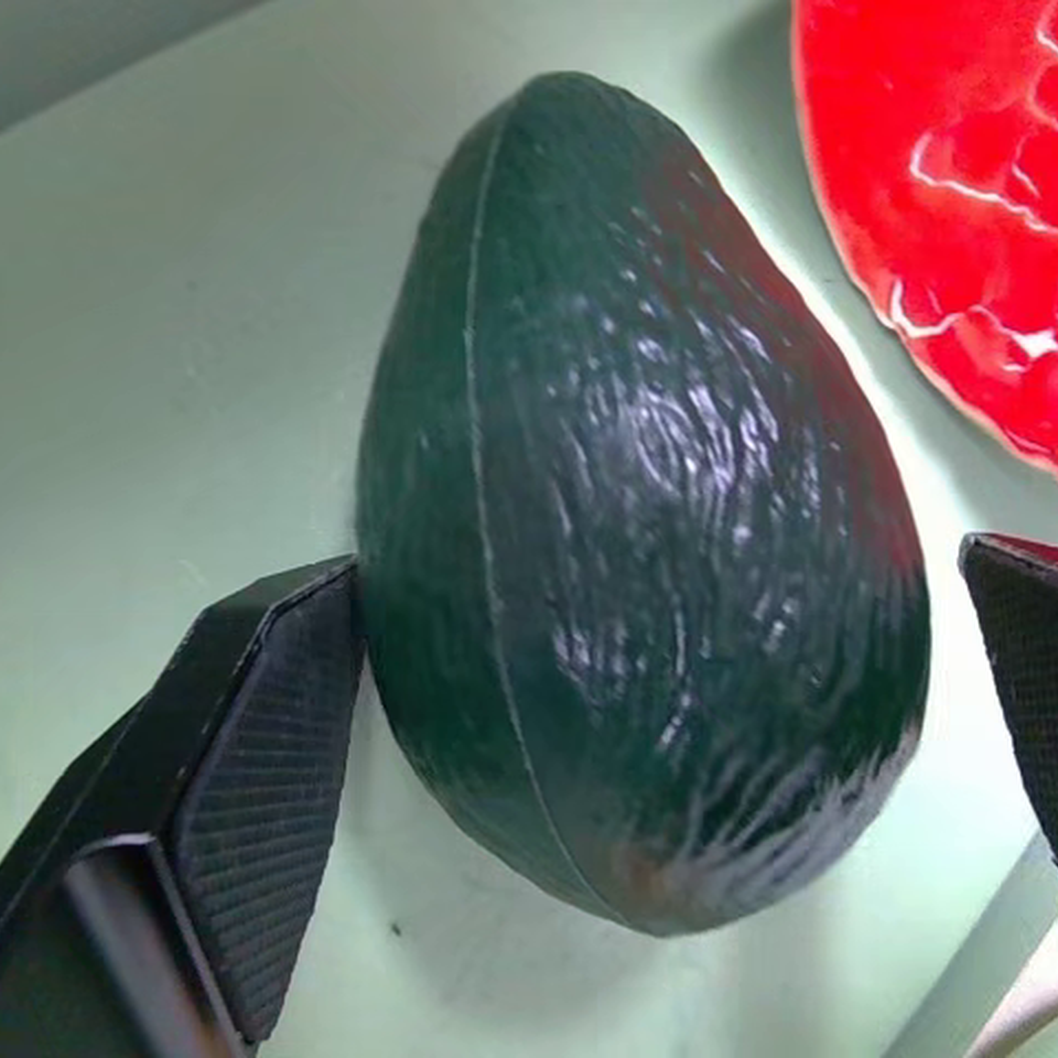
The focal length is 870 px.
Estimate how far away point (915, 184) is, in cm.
12.4
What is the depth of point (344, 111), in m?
0.11
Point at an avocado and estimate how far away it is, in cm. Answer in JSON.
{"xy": [644, 600], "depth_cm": 6.8}
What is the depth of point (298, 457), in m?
0.11
